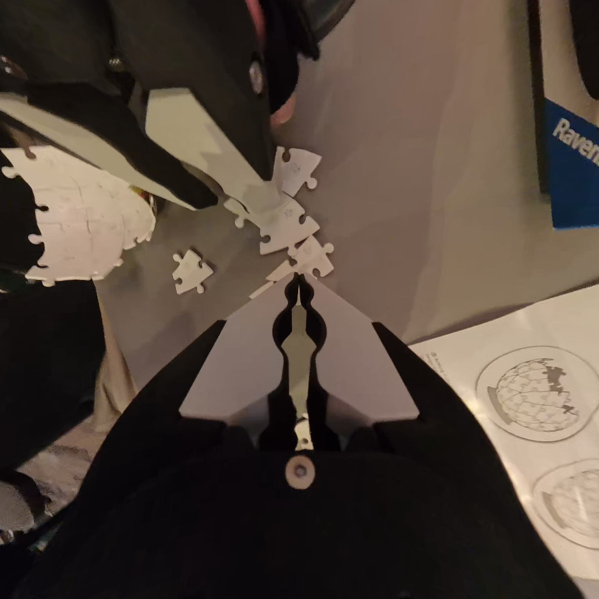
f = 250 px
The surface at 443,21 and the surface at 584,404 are seven inches apart.
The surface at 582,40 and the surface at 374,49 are three inches apart.
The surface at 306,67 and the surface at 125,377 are fourteen inches apart.
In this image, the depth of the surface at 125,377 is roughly twelve inches.
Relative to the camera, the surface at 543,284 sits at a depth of five inches.
